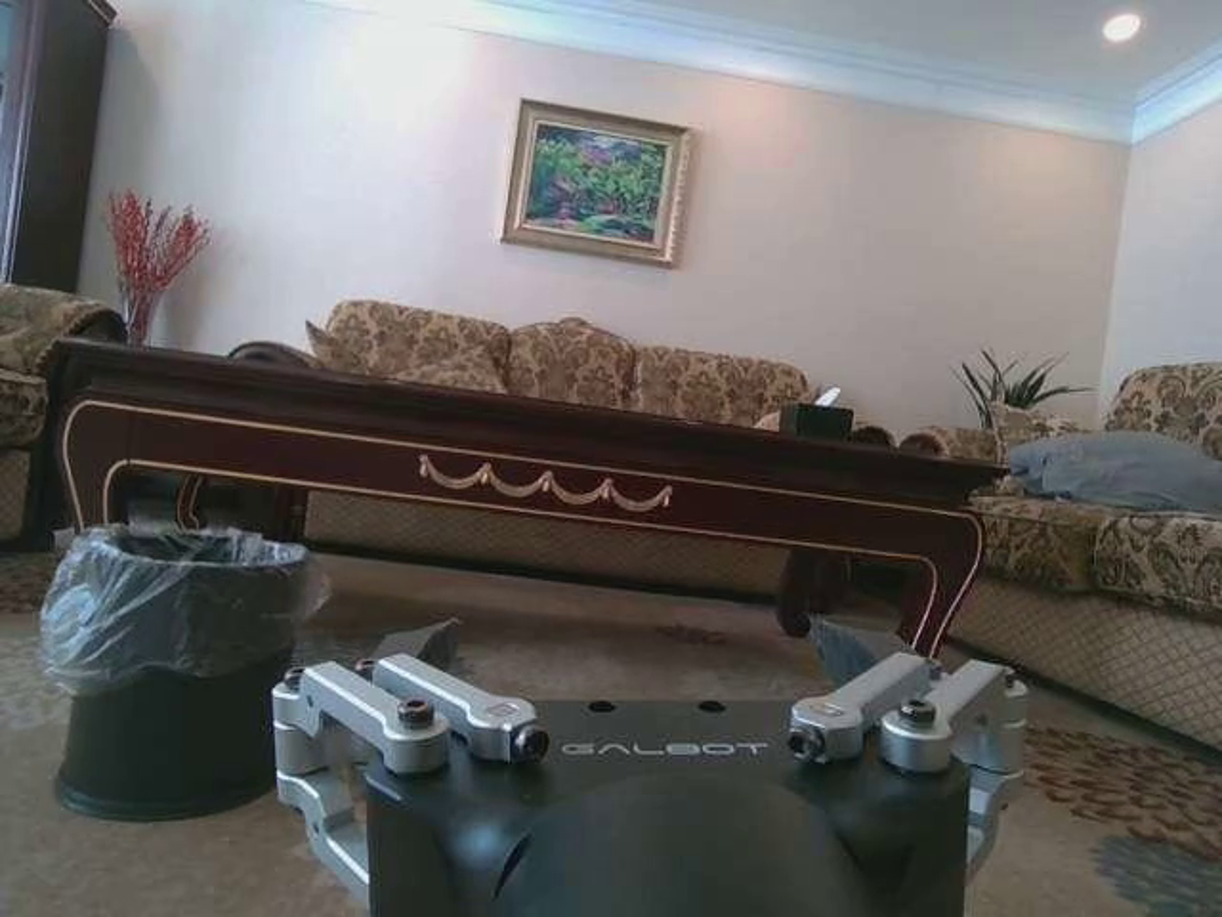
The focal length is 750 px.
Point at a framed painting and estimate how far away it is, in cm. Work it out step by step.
Position in the image: (600, 180)
Opposite edges: (513, 170), (685, 197)
Size in pixels = √((685 - 513)² + (197 - 170)²) = 174 px
True size ≈ 79.2 cm
Depth = focal length × true size / size in pixels = 750 × 79.2 / 174 = 341.4 cm
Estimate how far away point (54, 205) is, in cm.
301.4
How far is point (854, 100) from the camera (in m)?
3.531
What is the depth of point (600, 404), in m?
3.057
